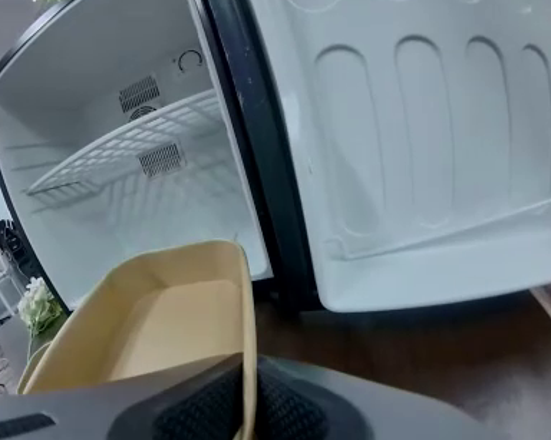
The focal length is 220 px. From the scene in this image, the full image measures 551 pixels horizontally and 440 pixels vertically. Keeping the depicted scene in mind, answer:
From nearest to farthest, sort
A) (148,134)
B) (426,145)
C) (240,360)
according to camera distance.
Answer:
(240,360)
(426,145)
(148,134)

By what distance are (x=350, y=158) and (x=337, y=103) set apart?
1.63 inches

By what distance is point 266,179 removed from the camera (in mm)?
172

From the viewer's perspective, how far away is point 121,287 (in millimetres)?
141

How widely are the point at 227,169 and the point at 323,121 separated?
0.299m

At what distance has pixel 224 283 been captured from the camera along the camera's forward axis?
164mm

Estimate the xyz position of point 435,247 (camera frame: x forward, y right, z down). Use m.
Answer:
(0.168, 0.140, 0.020)

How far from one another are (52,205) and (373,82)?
500mm

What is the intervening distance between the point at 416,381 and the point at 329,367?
3.11 inches

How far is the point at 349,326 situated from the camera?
0.215 meters

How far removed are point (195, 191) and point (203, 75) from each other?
9.06 inches

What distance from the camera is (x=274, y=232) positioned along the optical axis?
19.2cm

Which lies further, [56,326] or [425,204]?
[56,326]

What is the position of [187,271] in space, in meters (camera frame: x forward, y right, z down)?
(0.165, -0.073, 0.042)

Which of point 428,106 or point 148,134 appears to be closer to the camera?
point 428,106

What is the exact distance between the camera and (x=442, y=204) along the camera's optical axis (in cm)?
16.0

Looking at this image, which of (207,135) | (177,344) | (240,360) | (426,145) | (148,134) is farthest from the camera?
(207,135)

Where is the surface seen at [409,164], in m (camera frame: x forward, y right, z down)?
(0.157, 0.104, -0.045)

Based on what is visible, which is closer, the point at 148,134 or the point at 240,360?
the point at 240,360

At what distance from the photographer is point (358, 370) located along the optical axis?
16.2 centimetres

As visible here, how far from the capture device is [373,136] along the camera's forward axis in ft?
0.512

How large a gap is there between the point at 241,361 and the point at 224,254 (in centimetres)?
8.5

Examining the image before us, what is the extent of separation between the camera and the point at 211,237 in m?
0.452
